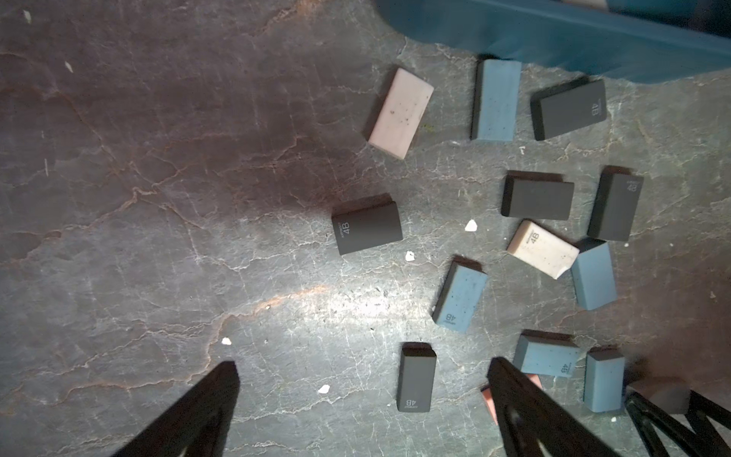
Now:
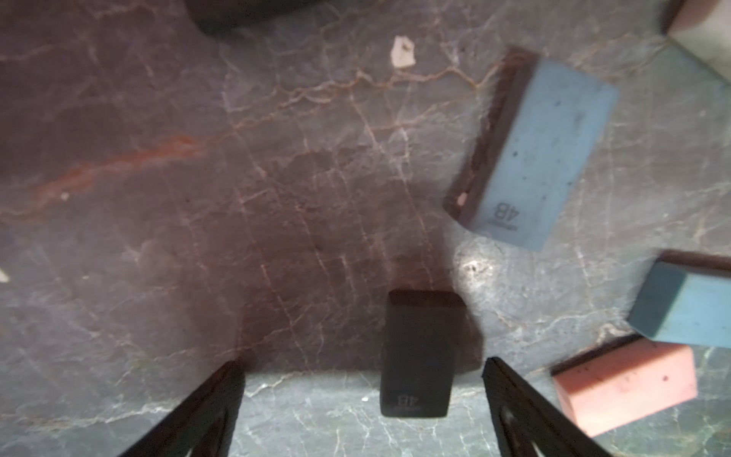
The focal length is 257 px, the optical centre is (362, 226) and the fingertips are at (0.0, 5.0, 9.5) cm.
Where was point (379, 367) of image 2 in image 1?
[396, 386]
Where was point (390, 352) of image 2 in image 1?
[403, 378]
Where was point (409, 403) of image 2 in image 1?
[411, 404]
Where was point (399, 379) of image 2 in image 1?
[407, 391]
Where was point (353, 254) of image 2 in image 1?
[387, 332]
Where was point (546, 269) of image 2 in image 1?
[472, 338]
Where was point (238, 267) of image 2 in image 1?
[335, 337]
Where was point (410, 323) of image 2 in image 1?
[412, 364]
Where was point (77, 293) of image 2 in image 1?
[260, 350]
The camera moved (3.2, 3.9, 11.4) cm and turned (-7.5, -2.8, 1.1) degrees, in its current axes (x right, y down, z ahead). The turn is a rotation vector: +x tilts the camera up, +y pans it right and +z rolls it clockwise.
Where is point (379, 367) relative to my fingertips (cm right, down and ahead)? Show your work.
In image 1: (396, 386)
Lens distortion: small
Corrected for the turn = (396, 386) rotated by (7.5, 2.8, -1.1) degrees = (409, 343)
Shift in x = 409 - 379 = 30 px
Pixels from centre = 409 - 362 = 47 px
Depth = (focal length * move right - pixels from centre * move ahead) / shift = (257 * 3.2 - 47 * 11.4) / 30 = (822.4 - 535.8) / 30 = 286.6 / 30 = 9.6 cm
Right of the camera ≈ 0.6 cm
Down from the camera ≈ 4.9 cm
From the fingertips = (right, down, depth) - fingertips = (0.6, 4.9, 9.6) - (0.0, 5.0, 9.5) = (0.6, -0.1, 0.1) cm
Between the fingers? yes
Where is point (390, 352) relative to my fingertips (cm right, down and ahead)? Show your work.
In image 1: (403, 378)
Lens distortion: small
Corrected for the turn = (403, 378) rotated by (7.5, 2.8, -1.1) degrees = (415, 336)
Shift in x = 415 - 390 = 25 px
Pixels from centre = 415 - 362 = 53 px
Depth = (focal length * move right - pixels from centre * move ahead) / shift = (257 * 3.2 - 53 * 11.4) / 25 = (822.4 - 604.2) / 25 = 218.2 / 25 = 8.7 cm
Right of the camera ≈ 0.9 cm
Down from the camera ≈ 4.0 cm
From the fingertips = (right, down, depth) - fingertips = (0.9, 4.0, 8.7) - (0.0, 5.0, 9.5) = (0.9, -1.0, -0.8) cm
Between the fingers? maybe
